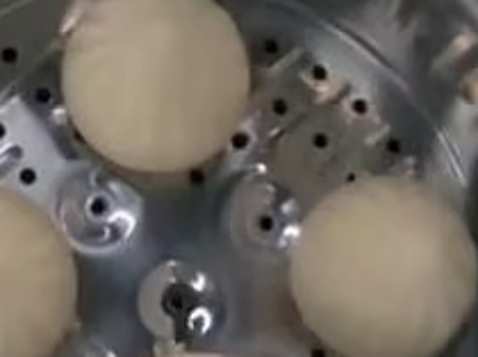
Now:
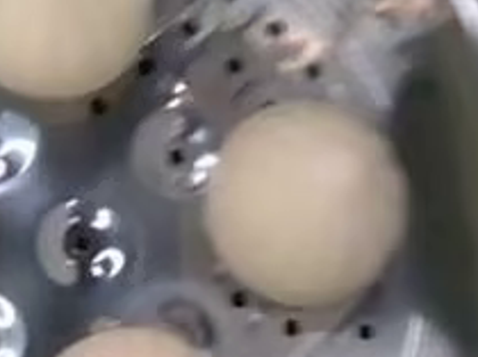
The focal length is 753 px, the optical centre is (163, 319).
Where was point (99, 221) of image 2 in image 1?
[194, 282]
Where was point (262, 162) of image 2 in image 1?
[345, 234]
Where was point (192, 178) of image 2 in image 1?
[279, 244]
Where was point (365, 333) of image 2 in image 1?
out of view
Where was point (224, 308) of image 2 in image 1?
out of view
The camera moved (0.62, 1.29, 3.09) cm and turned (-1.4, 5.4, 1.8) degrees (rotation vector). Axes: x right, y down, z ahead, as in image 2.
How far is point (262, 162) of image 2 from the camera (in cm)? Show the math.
Same point in image 1: (345, 234)
Lens distortion: small
Without the rotation = (345, 234) rotated by (1.4, -5.4, -1.8) degrees = (269, 212)
Shift in y = 212 − 162 = 50 px
Pixels from centre = 212 − 319 = -107 px
Depth = (focal length × move down − pixels from centre × move ahead) ÷ shift = (753 × 1.29 − (-107) × 3.09) ÷ 50 = (971.37 − (-330.63)) ÷ 50 = 1302 ÷ 50 = 26.0 cm
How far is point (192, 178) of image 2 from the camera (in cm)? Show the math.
Same point in image 1: (279, 244)
Lens distortion: small
Without the rotation = (279, 244) rotated by (1.4, -5.4, -1.8) degrees = (205, 224)
Shift in y = 224 − 178 = 46 px
Pixels from centre = 224 − 319 = -95 px
Depth = (focal length × move down − pixels from centre × move ahead) ÷ shift = (753 × 1.29 − (-95) × 3.09) ÷ 46 = (971.37 − (-293.55)) ÷ 46 = 1264.92 ÷ 46 = 27.5 cm
